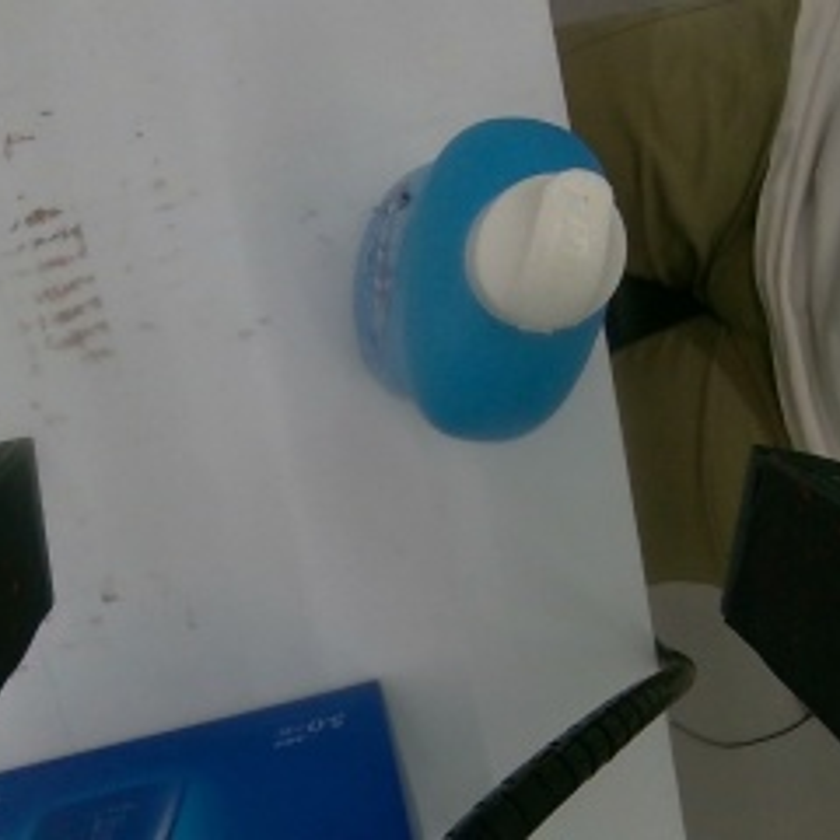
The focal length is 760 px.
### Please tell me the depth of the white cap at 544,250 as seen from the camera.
0.155 m

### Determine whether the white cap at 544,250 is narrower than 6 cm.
yes

